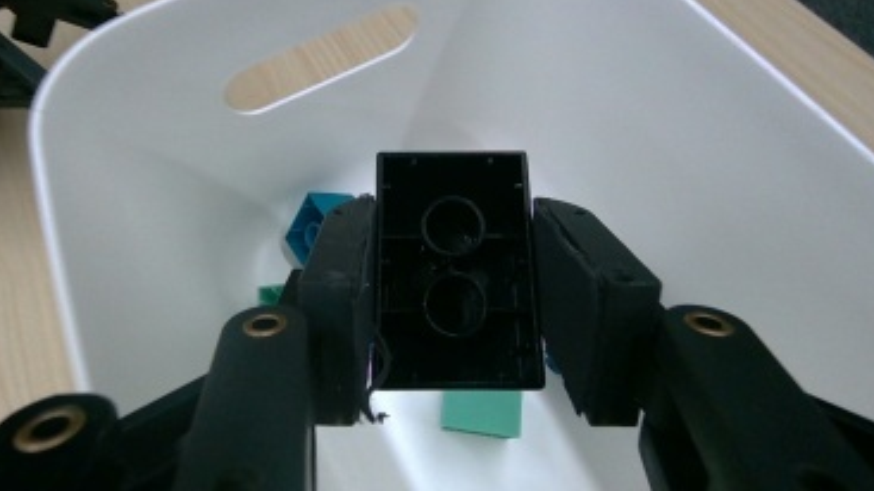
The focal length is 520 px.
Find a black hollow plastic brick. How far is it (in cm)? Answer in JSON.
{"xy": [453, 270], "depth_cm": 9.9}
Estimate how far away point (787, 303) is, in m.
0.17
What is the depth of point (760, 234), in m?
0.16
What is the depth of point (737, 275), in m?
0.18
